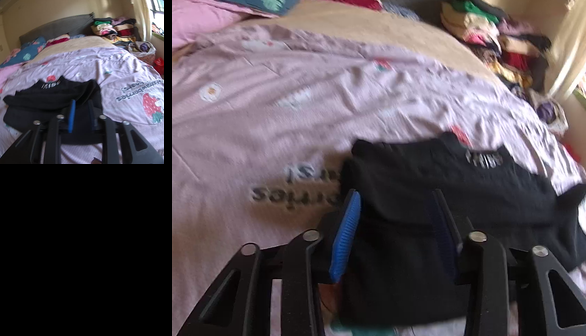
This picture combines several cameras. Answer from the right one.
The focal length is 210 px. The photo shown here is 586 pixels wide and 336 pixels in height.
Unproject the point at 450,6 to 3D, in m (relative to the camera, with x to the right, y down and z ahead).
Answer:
(0.601, -1.377, 1.380)

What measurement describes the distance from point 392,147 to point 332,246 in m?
0.204

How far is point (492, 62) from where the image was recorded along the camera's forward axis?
4.362 feet

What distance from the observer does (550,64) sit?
1262 millimetres

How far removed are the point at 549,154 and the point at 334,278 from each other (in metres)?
0.665

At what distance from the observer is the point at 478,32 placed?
1231 mm

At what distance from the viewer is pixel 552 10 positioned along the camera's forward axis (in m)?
1.175

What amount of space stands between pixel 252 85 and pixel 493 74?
3.469 ft

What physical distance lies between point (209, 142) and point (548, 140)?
833mm

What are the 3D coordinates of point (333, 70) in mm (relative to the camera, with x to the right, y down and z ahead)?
(-89, -183, 374)

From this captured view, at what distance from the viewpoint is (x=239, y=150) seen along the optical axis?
0.670ft

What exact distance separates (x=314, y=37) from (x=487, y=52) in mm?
1411

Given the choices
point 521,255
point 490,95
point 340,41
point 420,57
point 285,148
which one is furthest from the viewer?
point 490,95

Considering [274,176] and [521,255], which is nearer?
[521,255]

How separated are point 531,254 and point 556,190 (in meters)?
0.457

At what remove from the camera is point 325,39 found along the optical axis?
413 mm

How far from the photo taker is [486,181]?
0.288m

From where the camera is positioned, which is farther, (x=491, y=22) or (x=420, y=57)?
(x=491, y=22)

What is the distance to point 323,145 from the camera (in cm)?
25.4

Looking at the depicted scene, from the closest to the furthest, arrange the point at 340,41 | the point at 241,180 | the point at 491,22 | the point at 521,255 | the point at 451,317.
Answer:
the point at 521,255, the point at 451,317, the point at 241,180, the point at 340,41, the point at 491,22

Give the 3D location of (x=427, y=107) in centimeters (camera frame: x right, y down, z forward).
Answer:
(9.6, -11.9, 40.2)

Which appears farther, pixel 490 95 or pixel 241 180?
pixel 490 95

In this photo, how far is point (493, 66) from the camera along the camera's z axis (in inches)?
52.98
